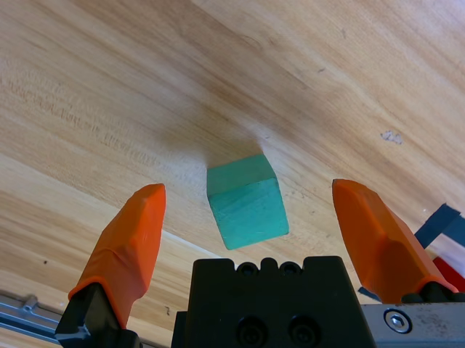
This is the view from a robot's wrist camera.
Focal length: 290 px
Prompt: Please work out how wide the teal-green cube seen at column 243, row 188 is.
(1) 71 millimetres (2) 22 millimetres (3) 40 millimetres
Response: 3

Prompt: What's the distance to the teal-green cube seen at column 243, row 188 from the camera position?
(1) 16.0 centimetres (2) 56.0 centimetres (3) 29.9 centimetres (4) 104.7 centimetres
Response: 1

